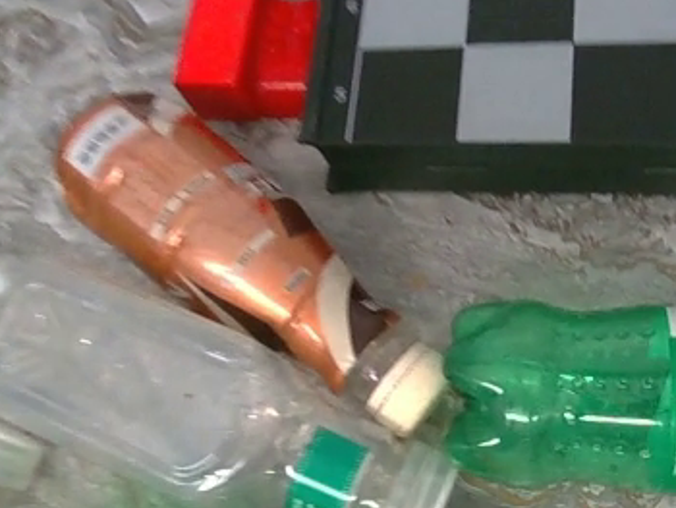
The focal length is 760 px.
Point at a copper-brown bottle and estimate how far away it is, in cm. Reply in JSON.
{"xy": [153, 182], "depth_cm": 26.2}
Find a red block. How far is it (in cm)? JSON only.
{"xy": [244, 62], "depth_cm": 31.1}
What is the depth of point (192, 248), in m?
0.260
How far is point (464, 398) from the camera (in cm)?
23.7
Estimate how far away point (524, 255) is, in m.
0.298
